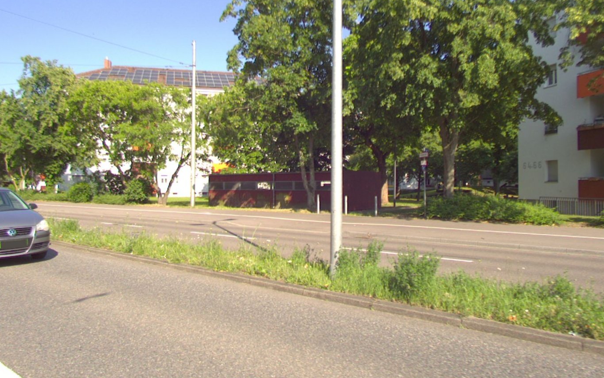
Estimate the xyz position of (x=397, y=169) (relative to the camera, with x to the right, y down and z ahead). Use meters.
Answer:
(9.51, -1.90, 44.51)

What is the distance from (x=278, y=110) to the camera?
22.4m

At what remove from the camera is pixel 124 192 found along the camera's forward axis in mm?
37858

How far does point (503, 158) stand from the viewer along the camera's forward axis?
43048 mm

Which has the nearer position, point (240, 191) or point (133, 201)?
point (240, 191)

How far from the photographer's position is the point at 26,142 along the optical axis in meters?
37.9

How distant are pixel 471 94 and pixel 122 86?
26565 mm

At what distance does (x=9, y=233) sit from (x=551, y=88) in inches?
1057

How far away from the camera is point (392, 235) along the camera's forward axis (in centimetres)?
1339

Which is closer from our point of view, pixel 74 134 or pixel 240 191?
pixel 240 191

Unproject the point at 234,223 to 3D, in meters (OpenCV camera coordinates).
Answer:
(-2.73, 1.36, 17.83)

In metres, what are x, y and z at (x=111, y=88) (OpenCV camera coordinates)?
(-13.55, -6.96, 30.76)

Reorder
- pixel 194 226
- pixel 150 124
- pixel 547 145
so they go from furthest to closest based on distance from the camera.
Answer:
pixel 150 124 → pixel 547 145 → pixel 194 226

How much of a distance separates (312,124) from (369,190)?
6.68 meters

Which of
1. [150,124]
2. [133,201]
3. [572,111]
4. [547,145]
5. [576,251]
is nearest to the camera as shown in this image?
[576,251]

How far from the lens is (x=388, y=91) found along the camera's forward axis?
17.6 meters

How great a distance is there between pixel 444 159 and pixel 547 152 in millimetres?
11131

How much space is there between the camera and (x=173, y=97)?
2954 centimetres

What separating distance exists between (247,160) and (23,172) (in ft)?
84.4

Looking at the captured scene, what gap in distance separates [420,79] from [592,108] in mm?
13386

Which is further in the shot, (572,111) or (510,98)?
(572,111)

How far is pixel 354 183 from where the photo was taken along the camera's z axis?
84.7 ft

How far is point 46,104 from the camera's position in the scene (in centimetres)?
3868
